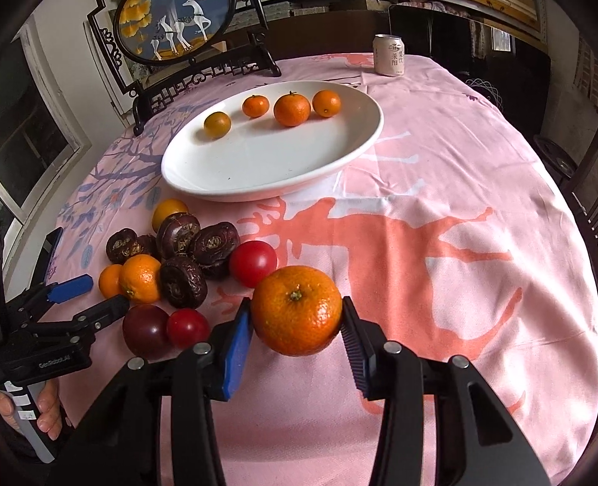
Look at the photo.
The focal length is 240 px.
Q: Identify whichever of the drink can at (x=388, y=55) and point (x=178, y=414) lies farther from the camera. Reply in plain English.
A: The drink can at (x=388, y=55), I'd say.
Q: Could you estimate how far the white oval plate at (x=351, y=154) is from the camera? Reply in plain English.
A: Roughly 16.9 centimeters from the viewpoint.
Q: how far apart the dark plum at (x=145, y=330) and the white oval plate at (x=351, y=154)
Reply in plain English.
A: ~19.3 centimeters
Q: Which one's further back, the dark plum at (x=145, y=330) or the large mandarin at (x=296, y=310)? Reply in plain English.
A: Looks like the dark plum.
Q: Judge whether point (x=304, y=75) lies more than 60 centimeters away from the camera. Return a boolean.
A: False
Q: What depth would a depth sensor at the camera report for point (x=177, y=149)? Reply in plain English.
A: 25.3 centimeters or so.
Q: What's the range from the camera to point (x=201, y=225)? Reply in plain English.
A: That's 20.6 centimeters.
